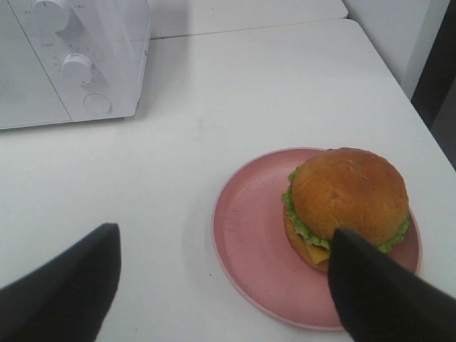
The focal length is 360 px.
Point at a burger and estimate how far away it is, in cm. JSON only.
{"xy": [349, 197], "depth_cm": 30.3}
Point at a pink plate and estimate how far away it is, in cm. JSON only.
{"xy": [249, 235], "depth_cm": 38.9}
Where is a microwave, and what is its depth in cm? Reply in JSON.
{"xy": [72, 58], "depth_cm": 44.0}
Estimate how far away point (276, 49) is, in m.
0.646
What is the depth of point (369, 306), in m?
0.092
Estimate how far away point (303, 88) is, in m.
0.564
